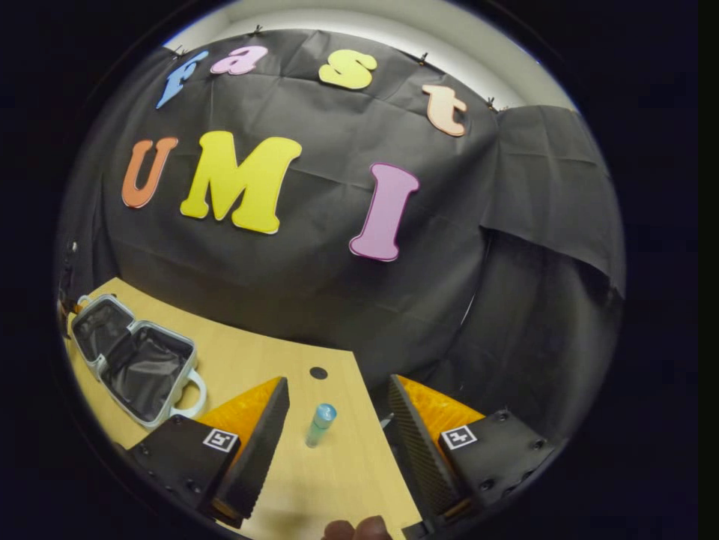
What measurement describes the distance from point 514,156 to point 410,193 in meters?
0.554

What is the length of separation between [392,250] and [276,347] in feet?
1.677

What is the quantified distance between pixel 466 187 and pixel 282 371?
93.5 centimetres

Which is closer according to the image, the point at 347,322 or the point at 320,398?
the point at 320,398

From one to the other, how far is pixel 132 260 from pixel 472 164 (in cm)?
131.6

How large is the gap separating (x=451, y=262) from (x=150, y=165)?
3.789ft

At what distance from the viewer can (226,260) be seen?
69.4 centimetres

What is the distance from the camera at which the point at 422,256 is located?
819mm

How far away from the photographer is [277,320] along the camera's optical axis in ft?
2.530

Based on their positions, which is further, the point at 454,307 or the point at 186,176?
the point at 454,307

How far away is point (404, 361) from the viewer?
90.8cm

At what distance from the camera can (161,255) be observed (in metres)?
0.628

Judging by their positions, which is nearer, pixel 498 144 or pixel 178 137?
pixel 178 137

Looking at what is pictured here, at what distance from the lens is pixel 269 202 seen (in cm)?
68.8

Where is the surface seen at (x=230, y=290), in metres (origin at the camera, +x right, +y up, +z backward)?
(-0.416, -0.068, -0.717)

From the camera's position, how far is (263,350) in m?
0.679

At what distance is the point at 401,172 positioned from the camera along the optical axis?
725 mm

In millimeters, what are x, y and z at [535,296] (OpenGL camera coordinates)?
(589, -80, -659)

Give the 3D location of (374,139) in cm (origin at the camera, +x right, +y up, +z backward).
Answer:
(5.8, 47.8, -69.6)

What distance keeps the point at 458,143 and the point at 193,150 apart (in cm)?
91.3

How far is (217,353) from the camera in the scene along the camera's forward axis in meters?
0.585
